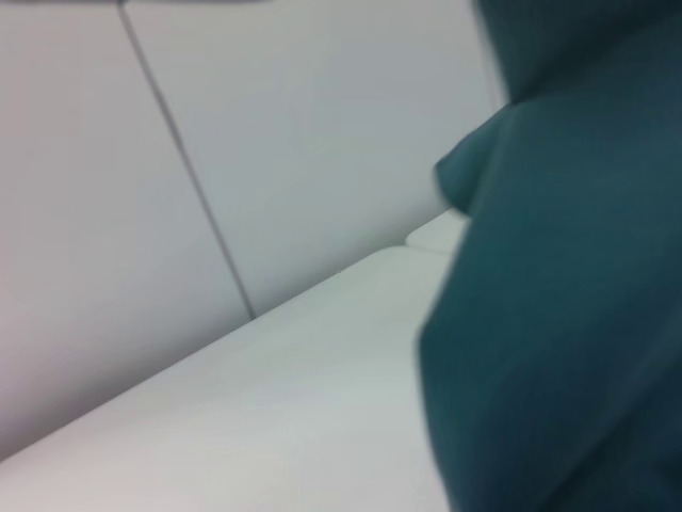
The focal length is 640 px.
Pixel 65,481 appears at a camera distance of 18.8 in.
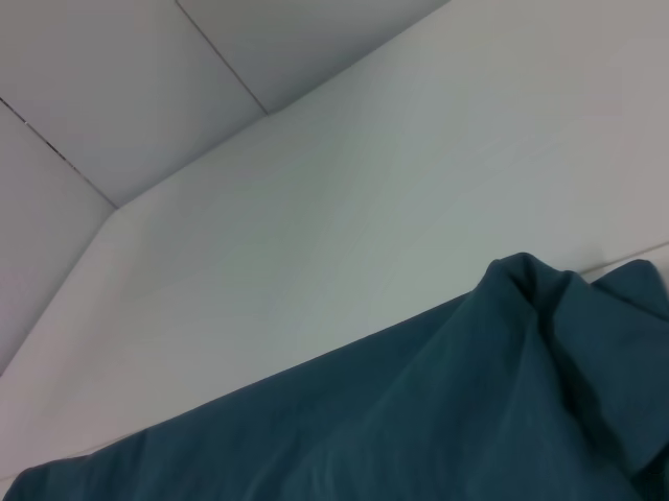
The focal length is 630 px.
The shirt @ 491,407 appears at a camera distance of 11.3 in.
